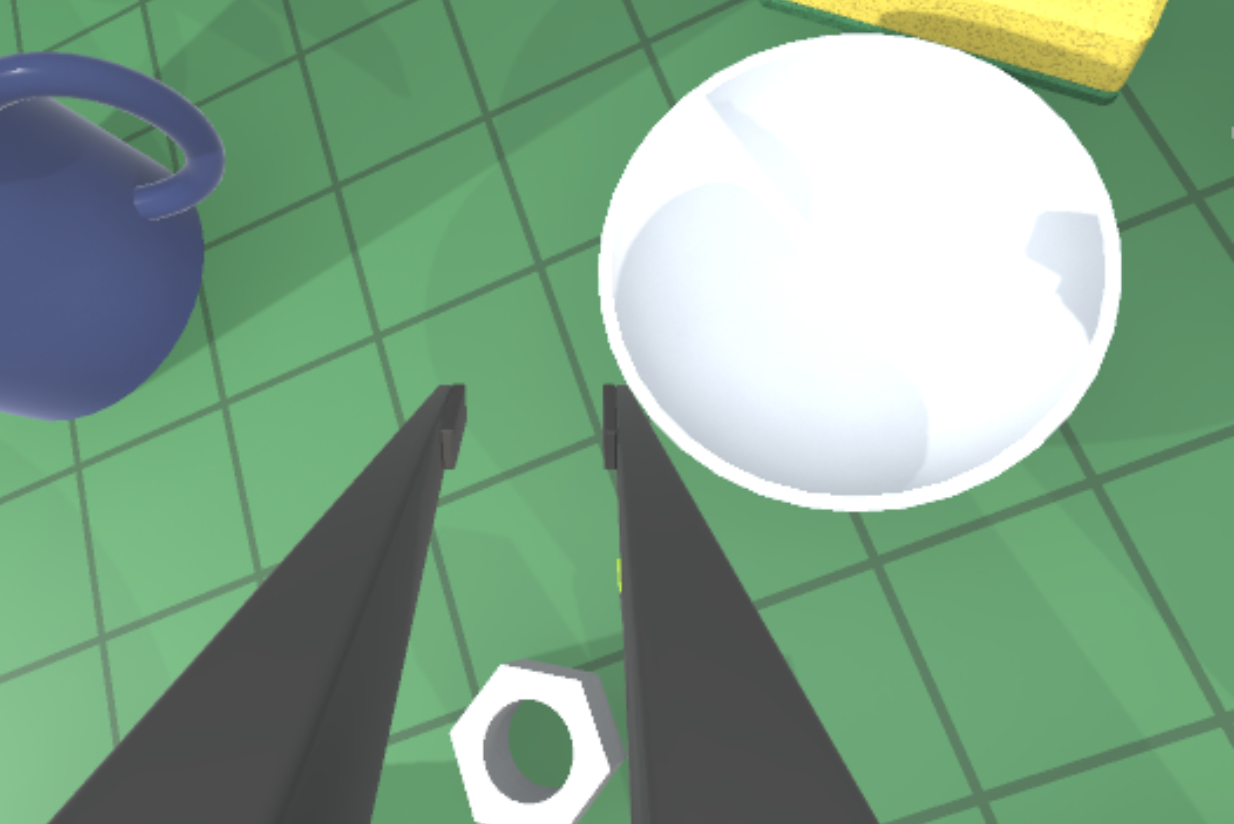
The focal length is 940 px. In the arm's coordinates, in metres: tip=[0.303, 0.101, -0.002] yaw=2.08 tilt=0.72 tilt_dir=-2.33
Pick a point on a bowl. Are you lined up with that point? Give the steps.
Bowl: pixel (859, 273)
Going straight down, the gripper lands at: (608, 444)
Offset right in the picture ≈ 0.063 m
Offset up in the picture ≈ 0.038 m
Picture right, in the arm's axes = (cos(yaw), sin(yaw)) = (cos(2.08), sin(2.08)) = (-0.487, 0.873)
Picture up, in the arm's axes = (-sin(yaw), cos(yaw)) = (-0.873, -0.487)
Move = offset right * picture right + offset up * picture up = 0.063 * (-0.487, 0.873) + 0.038 * (-0.873, -0.487) = (-0.064, 0.036) m
Goal = tip + move = (0.303, 0.101) + (-0.064, 0.036) = (0.239, 0.137) m
Length of the move = sqrt((-0.064)^2 + 0.036^2) = 0.073 m
Lined up (within 0.02 m)? 0.073 >= 0.02, so no
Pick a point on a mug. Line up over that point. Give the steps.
Mug: pixel (52, 231)
Going straight down, the gripper lands at: (608, 444)
Offset right in the picture ≈ -0.126 m
Offset up in the picture ≈ 0.047 m
Picture right, in the arm's axes = (cos(yaw), sin(yaw)) = (cos(2.08), sin(2.08)) = (-0.487, 0.873)
Picture up, in the arm's axes = (-sin(yaw), cos(yaw)) = (-0.873, -0.487)
Move = offset right * picture right + offset up * picture up = -0.126 * (-0.487, 0.873) + 0.047 * (-0.873, -0.487) = (0.020, -0.133) m
Goal = tip + move = (0.303, 0.101) + (0.020, -0.133) = (0.323, -0.032) m
Length of the move = sqrt(0.020^2 + (-0.133)^2) = 0.134 m
Lined up before moving (within 0.02 m)? 0.134 >= 0.02, so no
